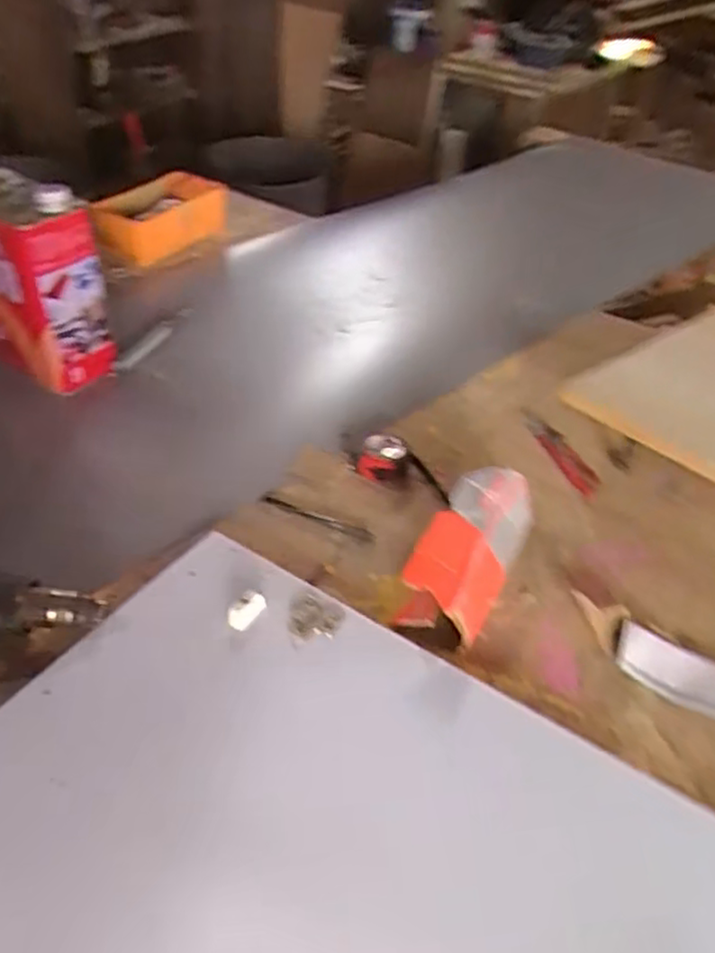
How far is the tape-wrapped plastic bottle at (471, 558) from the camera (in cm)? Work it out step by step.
Edges: (509, 468), (422, 642)
Physical span across the line of sight ≈ 20.3 cm
Span in pixels = √((509 − 422)² + (642 − 468)²) = 195 px
Focal length ≈ 720 px
Depth = focal length × physical span ÷ span in pixels = 720 × 20.3 ÷ 195 = 75.0 cm
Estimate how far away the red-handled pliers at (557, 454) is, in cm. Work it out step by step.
Edges: (525, 412), (595, 492)
Physical span across the line of sight ≈ 13.9 cm
Span in pixels = √((595 − 525)² + (492 − 412)²) = 106 px
Depth = focal length × physical span ÷ span in pixels = 720 × 13.9 ÷ 106 = 94.4 cm
